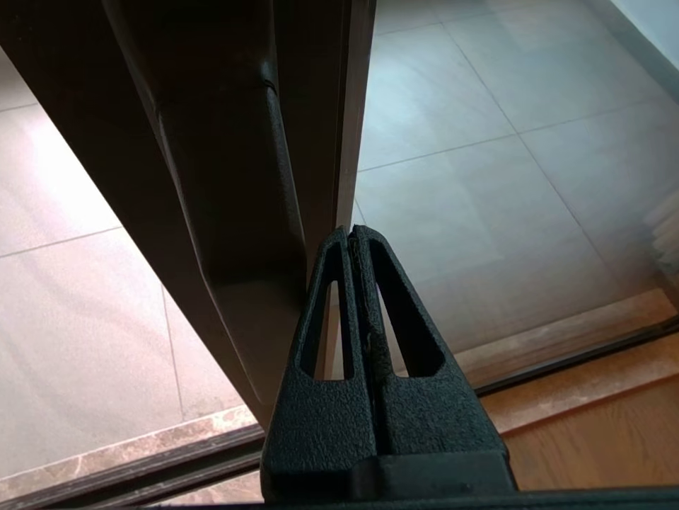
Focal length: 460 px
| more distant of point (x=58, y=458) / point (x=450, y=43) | point (x=450, y=43) |
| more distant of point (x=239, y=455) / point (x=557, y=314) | point (x=557, y=314) |
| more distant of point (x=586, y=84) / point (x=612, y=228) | point (x=586, y=84) |
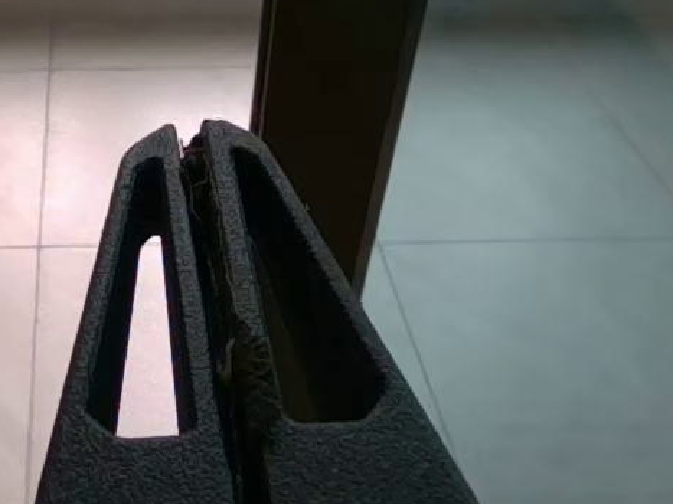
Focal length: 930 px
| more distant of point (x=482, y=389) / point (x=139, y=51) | point (x=139, y=51) |
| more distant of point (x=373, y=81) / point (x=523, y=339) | point (x=523, y=339) |
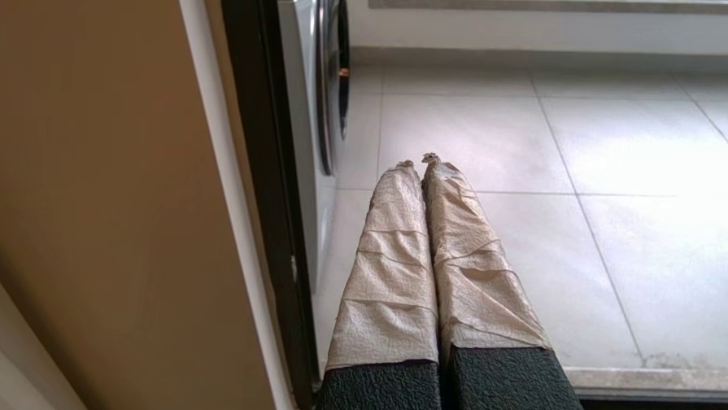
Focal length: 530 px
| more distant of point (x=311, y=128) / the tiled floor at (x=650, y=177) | tiled floor at (x=650, y=177) |
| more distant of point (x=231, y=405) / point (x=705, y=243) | point (x=705, y=243) |
